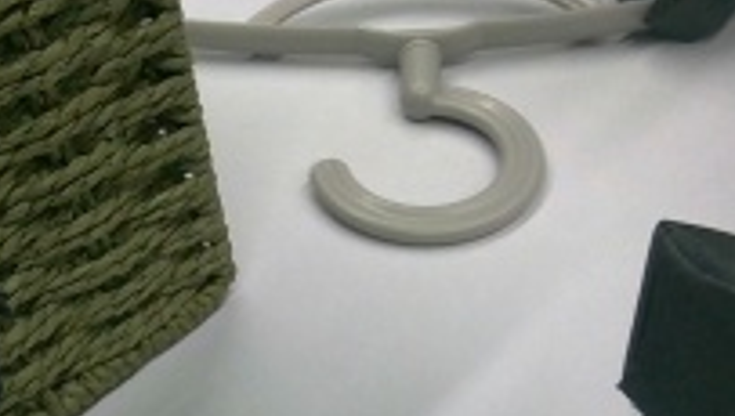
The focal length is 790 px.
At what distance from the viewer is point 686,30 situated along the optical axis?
27.9 centimetres

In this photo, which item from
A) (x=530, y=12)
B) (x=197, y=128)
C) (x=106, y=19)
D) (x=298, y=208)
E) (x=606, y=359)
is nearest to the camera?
(x=106, y=19)

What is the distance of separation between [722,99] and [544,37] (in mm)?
59

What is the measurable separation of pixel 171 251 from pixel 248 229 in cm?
4.9

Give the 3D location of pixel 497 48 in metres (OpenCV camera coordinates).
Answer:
(0.043, -0.054, 0.285)

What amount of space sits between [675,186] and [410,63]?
0.089m

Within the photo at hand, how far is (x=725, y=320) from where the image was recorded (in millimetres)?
83

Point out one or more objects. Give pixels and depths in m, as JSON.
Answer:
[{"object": "hook", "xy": [523, 168], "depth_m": 0.235}]

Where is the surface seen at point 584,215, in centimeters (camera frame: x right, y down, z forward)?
(5.7, 0.3, 22.2)

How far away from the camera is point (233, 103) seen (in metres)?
0.267

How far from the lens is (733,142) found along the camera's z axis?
0.803ft

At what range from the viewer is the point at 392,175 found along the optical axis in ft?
0.772

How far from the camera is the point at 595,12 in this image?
28.2 cm

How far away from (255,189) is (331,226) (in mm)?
28

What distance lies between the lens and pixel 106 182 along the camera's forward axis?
0.151 m

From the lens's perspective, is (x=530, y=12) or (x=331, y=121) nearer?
(x=331, y=121)

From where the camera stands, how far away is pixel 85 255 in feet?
0.507

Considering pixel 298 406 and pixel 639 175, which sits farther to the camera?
pixel 639 175
